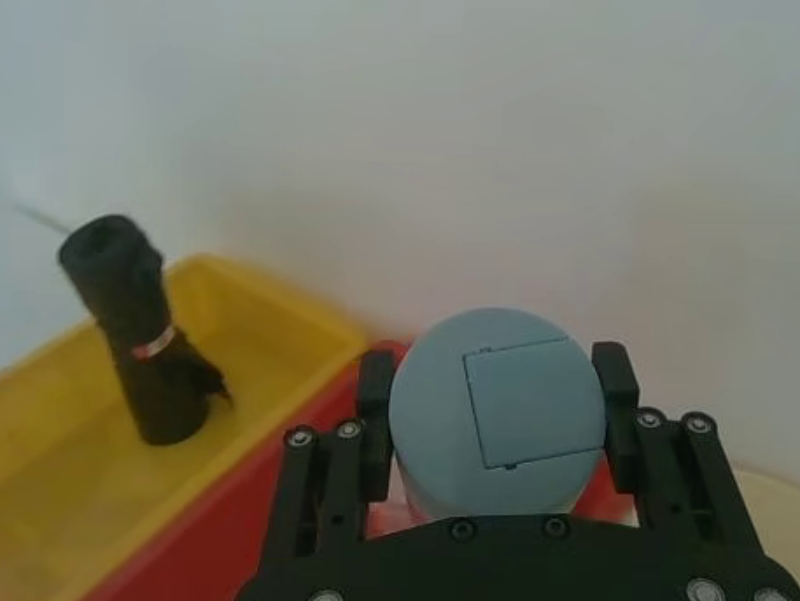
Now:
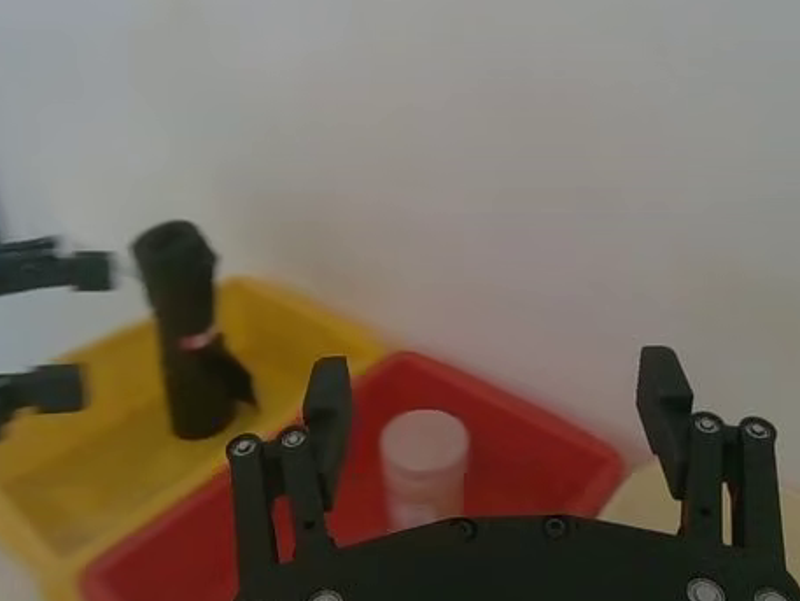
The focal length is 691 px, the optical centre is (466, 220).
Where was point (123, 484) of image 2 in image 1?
[89, 503]
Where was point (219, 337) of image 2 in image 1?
[178, 335]
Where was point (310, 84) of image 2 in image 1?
[251, 42]
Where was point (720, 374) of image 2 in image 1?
[744, 376]
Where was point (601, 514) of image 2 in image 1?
hidden
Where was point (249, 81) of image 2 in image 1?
[182, 38]
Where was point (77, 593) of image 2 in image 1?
out of view
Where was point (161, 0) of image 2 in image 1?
out of view
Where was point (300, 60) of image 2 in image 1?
[235, 13]
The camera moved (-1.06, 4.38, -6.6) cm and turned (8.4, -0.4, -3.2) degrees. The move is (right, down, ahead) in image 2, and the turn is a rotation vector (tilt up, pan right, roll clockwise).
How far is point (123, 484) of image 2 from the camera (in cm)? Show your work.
In image 1: (89, 503)
Lens distortion: small
Corrected for the turn = (89, 503) rotated by (-8.4, 0.4, 3.2) degrees = (49, 605)
Shift in y = 605 - 484 = 121 px
Pixels from centre = 605 - 220 = 385 px
Depth = (focal length * move down - pixels from centre * move ahead) / shift = (691 * 4.38 - 385 * (-6.6)) / 121 = (3026.58 - (-2541)) / 121 = 5567.58 / 121 = 46.0 cm
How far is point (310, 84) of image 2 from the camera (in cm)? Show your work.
In image 1: (251, 42)
Lens distortion: small
Corrected for the turn = (251, 42) rotated by (-8.4, 0.4, 3.2) degrees = (269, 136)
Shift in y = 136 - 84 = 52 px
Pixels from centre = 136 - 220 = -84 px
Depth = (focal length * move down - pixels from centre * move ahead) / shift = (691 * 4.38 - (-84) * (-6.6)) / 52 = (3026.58 - 554.4) / 52 = 2472.18 / 52 = 47.5 cm
